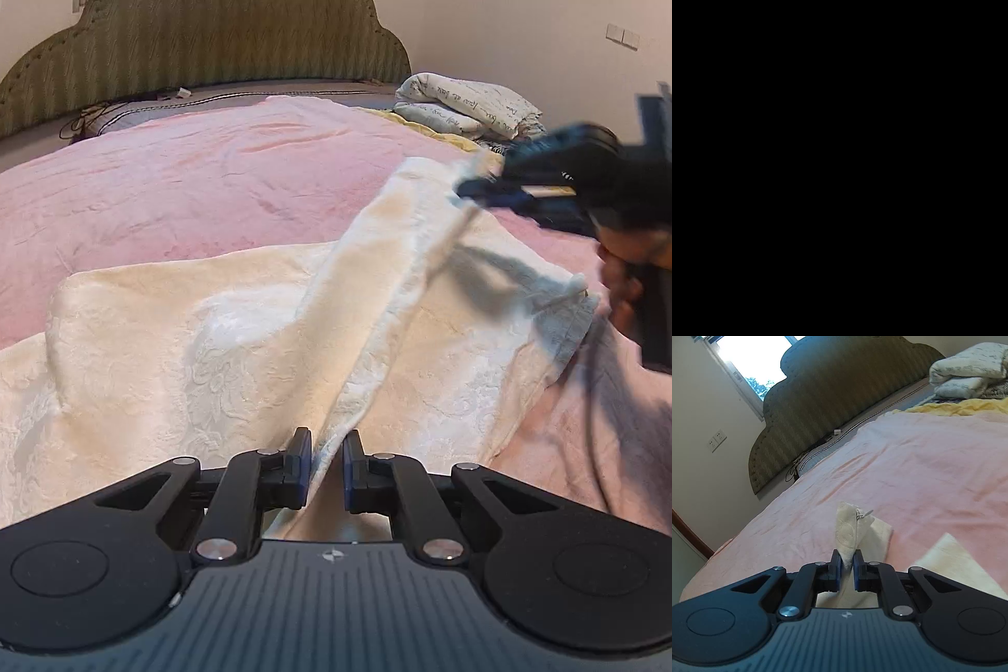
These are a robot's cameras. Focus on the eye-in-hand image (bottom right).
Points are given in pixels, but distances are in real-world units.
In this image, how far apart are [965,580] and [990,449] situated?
20.8 cm

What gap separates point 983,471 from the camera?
0.198 meters

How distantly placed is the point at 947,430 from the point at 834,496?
277mm

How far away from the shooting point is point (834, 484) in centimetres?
45.5

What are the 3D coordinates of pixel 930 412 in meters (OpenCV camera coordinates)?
(0.257, -0.266, 0.470)

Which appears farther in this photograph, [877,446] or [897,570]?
[877,446]

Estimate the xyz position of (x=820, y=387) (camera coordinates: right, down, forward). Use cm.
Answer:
(-14.4, -84.8, 121.8)

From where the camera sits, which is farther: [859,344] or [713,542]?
[713,542]

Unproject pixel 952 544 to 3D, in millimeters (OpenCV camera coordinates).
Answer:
(110, 39, 165)

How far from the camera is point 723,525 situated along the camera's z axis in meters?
1.438

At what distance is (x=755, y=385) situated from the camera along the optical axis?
1181 millimetres

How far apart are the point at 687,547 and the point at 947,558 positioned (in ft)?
6.073

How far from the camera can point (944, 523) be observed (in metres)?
0.189

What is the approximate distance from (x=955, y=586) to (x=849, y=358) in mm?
1598

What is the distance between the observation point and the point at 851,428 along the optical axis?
1099 mm

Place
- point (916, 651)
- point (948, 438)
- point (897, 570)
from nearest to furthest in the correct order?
point (916, 651), point (897, 570), point (948, 438)

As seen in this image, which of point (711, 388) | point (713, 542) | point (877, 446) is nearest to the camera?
point (877, 446)

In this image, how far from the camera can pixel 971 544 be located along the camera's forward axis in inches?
5.93

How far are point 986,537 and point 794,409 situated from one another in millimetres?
1383

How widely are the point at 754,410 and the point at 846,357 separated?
31.50 inches

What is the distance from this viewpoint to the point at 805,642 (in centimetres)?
4.3

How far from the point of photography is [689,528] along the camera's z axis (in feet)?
4.441
